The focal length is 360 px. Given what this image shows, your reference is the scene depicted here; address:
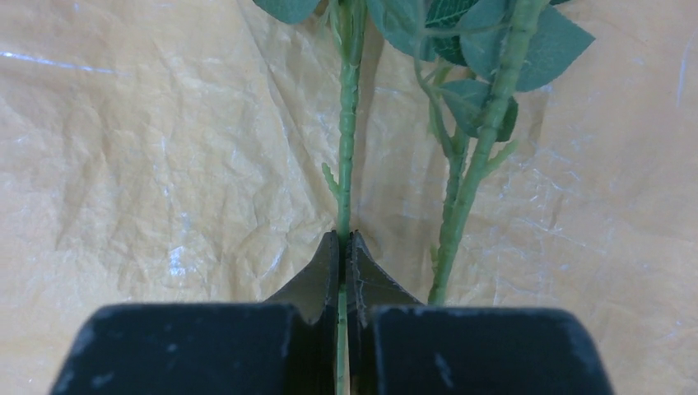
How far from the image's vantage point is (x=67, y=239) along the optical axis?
13.9cm

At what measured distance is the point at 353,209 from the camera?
0.146 m

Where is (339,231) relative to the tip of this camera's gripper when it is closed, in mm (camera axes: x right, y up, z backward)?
(-1, 3, 5)

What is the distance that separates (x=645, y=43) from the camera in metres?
0.142

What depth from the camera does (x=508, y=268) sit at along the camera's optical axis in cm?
14.6

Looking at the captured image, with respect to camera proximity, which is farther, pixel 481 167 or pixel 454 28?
pixel 481 167

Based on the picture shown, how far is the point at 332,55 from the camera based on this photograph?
140 mm

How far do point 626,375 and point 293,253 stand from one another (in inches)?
5.66

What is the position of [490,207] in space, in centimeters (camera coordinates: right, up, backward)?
(5.8, -0.4, -14.5)

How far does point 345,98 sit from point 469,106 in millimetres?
47

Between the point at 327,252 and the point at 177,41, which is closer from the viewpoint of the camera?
the point at 327,252

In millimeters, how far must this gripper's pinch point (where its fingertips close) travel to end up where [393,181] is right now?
32

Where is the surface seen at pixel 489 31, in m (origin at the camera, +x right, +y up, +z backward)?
(0.044, 0.052, -0.110)

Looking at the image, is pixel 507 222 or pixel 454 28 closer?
pixel 454 28

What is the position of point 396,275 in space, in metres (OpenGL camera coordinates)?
(0.020, -0.032, -0.148)

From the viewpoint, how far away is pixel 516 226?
0.145 metres

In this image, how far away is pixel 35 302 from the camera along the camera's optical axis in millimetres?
140

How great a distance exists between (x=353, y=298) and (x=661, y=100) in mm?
155

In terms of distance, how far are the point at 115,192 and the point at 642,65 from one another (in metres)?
0.217

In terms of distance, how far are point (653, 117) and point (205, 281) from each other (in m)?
0.196

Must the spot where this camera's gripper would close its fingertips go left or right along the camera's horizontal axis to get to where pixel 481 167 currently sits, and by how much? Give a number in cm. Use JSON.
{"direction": "right", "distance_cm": 5.4}

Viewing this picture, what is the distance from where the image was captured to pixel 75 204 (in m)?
0.138

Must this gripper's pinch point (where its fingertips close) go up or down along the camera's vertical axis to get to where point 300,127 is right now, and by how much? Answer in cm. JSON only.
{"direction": "up", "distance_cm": 4.6}

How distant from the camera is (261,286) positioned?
0.487 feet

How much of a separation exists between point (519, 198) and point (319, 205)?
3.22 inches
